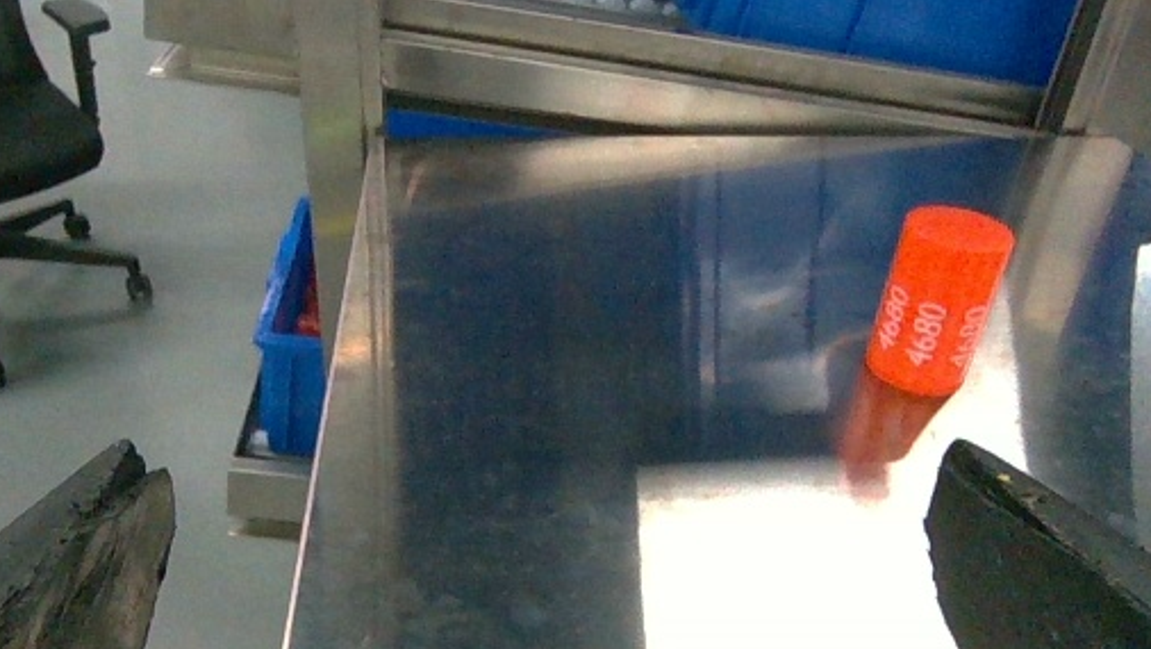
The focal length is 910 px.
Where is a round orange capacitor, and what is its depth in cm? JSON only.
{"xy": [954, 251], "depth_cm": 41.3}
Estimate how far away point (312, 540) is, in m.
0.361
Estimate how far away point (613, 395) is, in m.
0.451
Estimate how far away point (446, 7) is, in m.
0.752
